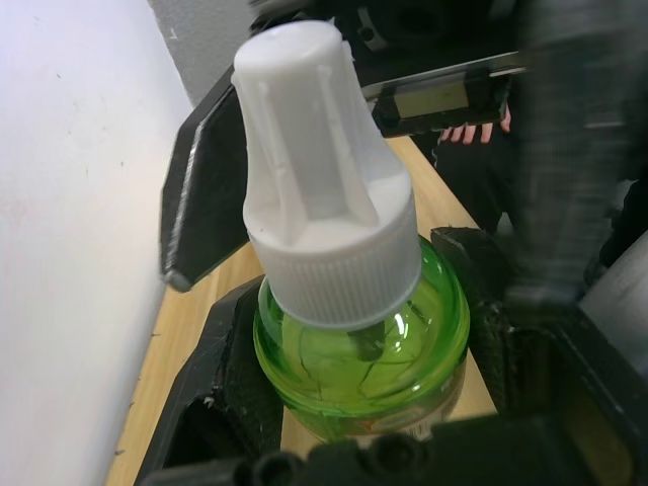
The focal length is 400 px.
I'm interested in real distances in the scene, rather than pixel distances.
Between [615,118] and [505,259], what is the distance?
0.030 metres

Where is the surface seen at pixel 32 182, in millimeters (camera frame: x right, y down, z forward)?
(-196, -40, 265)

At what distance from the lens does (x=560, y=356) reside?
0.196ft

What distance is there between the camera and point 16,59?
0.264 m

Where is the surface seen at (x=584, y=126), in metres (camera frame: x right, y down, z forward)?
(0.046, -0.021, 0.070)

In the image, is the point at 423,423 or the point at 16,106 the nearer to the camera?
the point at 423,423

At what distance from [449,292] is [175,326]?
0.821 feet

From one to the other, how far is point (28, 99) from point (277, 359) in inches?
11.96

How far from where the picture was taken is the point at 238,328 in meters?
0.073

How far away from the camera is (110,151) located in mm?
378

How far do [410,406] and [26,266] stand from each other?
27.3 cm

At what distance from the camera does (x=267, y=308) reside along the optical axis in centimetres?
7.4

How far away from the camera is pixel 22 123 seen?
26.2cm

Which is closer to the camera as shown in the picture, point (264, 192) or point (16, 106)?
point (264, 192)

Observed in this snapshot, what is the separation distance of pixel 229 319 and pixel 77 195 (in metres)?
0.304

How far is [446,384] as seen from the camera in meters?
0.069

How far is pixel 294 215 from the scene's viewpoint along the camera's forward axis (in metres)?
0.058

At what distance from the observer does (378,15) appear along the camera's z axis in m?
0.091

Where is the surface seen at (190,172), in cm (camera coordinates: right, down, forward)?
(-2.4, -1.3, 7.2)

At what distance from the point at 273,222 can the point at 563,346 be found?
0.156 feet
